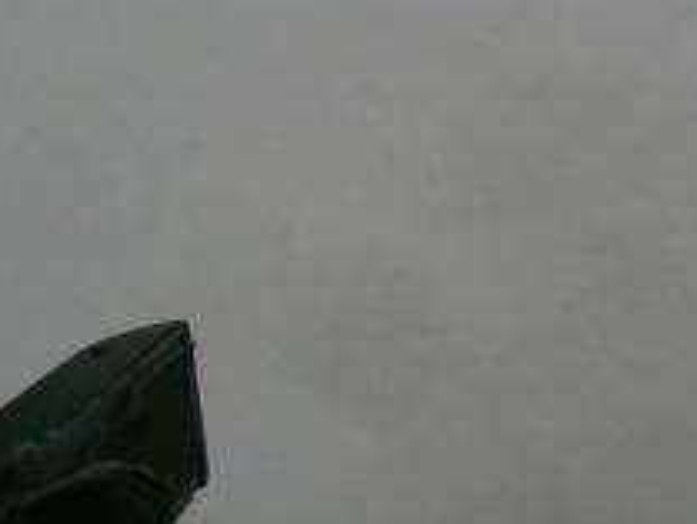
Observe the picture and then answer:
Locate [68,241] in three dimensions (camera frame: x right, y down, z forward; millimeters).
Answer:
(-79, -5, 228)

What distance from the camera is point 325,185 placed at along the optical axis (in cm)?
21.7

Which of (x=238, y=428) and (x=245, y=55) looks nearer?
(x=238, y=428)

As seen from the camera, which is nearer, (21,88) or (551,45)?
(551,45)

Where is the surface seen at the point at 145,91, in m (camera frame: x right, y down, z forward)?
(-0.062, -0.053, 0.250)

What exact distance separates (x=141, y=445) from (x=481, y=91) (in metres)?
0.17

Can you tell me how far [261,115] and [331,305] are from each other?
2.80 inches

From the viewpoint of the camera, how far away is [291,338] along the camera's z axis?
19.6 cm

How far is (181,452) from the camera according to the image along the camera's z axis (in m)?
0.09

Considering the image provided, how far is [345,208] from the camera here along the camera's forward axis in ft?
0.69

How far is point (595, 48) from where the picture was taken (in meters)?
0.22

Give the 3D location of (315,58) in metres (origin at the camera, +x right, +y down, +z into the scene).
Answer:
(-0.009, -0.064, 0.241)

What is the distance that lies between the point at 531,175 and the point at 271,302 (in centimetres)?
8.0

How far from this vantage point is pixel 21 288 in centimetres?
22.4

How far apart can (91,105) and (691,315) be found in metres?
0.20

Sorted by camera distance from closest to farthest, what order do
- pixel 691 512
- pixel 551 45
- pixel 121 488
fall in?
1. pixel 121 488
2. pixel 691 512
3. pixel 551 45

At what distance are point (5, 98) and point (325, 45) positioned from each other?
10.5cm

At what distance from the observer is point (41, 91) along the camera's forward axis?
10.24 inches

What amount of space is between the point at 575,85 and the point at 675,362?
9.1 cm

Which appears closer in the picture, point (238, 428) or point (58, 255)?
point (238, 428)

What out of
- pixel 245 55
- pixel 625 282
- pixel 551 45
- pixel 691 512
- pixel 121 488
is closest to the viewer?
pixel 121 488

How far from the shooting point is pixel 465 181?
0.21 metres

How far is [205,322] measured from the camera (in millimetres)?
204
